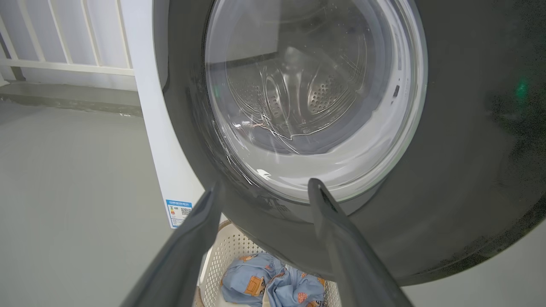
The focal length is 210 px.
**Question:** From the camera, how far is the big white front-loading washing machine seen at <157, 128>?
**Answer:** 416 mm

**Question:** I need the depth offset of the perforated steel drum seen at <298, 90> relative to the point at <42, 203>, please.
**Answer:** -200 mm

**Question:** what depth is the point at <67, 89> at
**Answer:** 1228 mm

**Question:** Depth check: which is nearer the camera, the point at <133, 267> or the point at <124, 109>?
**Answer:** the point at <133, 267>

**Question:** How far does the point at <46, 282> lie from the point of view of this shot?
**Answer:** 438 mm

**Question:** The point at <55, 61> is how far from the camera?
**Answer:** 1109 mm

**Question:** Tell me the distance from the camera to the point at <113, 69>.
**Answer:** 1150 mm

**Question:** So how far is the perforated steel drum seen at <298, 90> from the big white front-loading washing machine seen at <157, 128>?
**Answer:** 290 mm

